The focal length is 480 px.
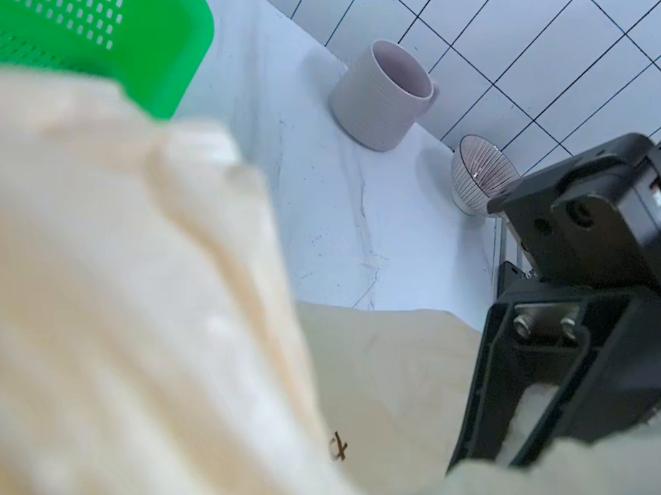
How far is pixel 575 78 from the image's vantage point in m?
0.600

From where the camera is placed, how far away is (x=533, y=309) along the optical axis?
13.5cm

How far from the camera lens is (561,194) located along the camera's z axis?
122 millimetres

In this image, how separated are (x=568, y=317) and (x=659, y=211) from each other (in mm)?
36

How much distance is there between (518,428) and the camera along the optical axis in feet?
0.429

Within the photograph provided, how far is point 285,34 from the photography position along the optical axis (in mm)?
597

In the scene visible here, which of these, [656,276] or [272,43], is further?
[272,43]

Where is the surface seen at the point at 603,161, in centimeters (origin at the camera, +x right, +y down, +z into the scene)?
(7.2, -2.1, 11.4)

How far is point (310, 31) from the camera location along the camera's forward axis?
0.694 meters

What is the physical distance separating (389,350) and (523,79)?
0.422 metres

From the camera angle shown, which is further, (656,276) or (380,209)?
(380,209)

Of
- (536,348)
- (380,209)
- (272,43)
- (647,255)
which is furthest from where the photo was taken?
(272,43)

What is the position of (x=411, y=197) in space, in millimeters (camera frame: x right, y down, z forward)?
(99, -56, 561)

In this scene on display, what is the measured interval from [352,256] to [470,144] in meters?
0.236

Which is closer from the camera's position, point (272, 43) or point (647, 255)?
point (647, 255)

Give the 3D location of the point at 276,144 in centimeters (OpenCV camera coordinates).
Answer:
(-5.0, -9.8, 49.1)

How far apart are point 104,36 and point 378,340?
0.326 meters

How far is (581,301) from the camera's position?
0.121m

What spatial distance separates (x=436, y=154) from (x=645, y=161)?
1.788 feet

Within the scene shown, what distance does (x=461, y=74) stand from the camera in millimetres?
654

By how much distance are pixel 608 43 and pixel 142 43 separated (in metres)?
0.543

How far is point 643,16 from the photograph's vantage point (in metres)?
0.523

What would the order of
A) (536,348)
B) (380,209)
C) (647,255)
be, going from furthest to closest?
(380,209)
(536,348)
(647,255)
